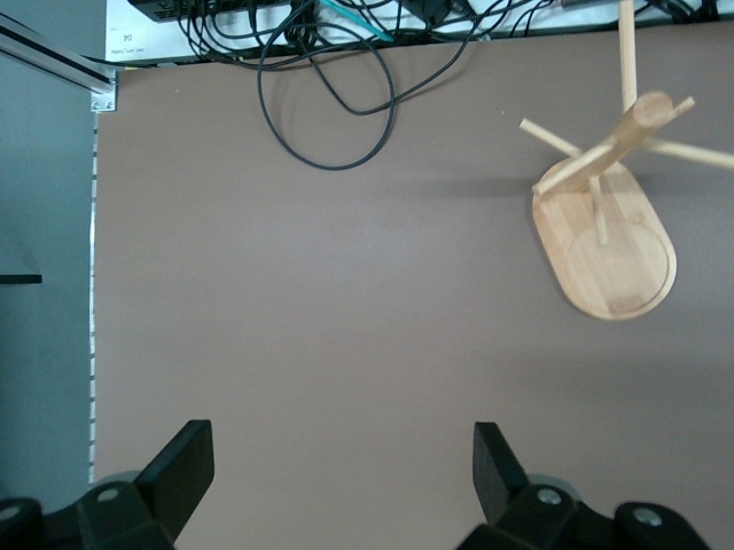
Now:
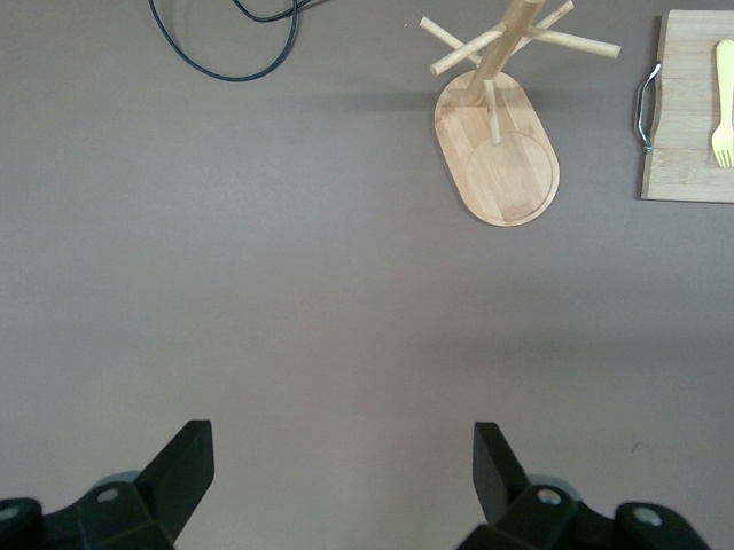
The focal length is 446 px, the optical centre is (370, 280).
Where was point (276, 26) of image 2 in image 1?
[374, 119]
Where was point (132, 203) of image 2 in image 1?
[236, 281]
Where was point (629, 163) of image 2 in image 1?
out of view
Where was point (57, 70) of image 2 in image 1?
[183, 164]
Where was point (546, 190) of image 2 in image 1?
[660, 282]
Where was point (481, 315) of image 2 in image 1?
[582, 414]
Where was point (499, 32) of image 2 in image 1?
[609, 146]
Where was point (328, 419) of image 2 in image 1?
[412, 510]
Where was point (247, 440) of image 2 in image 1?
[329, 521]
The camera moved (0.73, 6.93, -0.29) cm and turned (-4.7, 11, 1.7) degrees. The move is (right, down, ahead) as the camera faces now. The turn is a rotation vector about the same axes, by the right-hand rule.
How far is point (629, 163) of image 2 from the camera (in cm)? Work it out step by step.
Match in image 1: out of view, so can't triangulate
Depth: about 60.6 cm
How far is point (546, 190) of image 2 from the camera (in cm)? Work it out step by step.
Match in image 1: (660, 282)
Lens distortion: small
Without the rotation = (660, 282) rotated by (4.7, -11, -1.7) degrees = (551, 240)
Shift in y = 240 - 190 = 50 px
Pixels from centre = 240 - 280 = -40 px
Depth = (focal length * move down - pixels from centre * move ahead) / shift = (446 * 6.93 - (-40) * (-0.29)) / 50 = (3090.78 - 11.6) / 50 = 3079.18 / 50 = 61.6 cm
